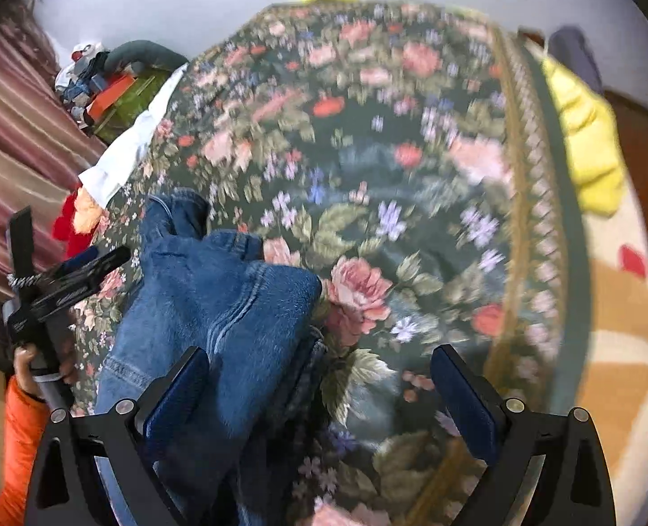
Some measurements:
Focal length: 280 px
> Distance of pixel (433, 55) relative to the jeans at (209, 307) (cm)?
roughly 33.8 centimetres
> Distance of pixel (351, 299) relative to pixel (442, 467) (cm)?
roughly 12.5 centimetres
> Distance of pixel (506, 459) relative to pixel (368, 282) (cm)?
roughly 14.0 centimetres
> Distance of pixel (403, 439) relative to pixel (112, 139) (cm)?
roughly 191.1 centimetres
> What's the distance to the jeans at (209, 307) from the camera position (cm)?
That's 14.0 centimetres.
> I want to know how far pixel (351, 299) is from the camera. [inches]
Roughly 7.1 inches.
